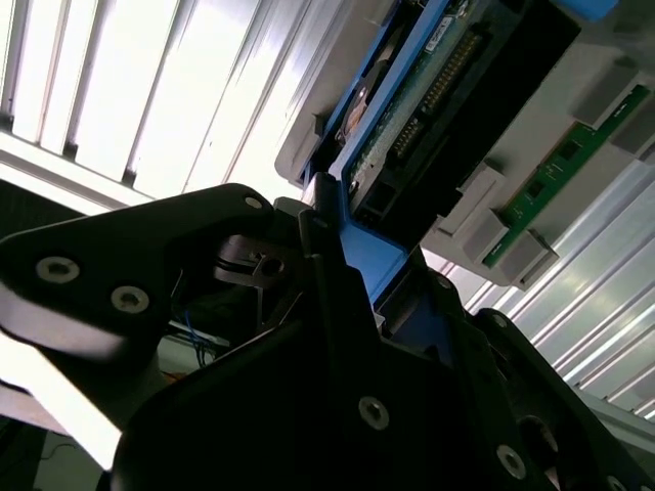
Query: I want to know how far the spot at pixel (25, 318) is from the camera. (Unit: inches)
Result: 2.5 inches
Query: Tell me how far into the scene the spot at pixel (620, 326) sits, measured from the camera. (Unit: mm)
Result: 351 millimetres
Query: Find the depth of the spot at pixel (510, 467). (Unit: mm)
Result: 65 millimetres
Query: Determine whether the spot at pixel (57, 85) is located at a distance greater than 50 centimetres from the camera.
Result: nope
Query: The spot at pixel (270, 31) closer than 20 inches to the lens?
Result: yep
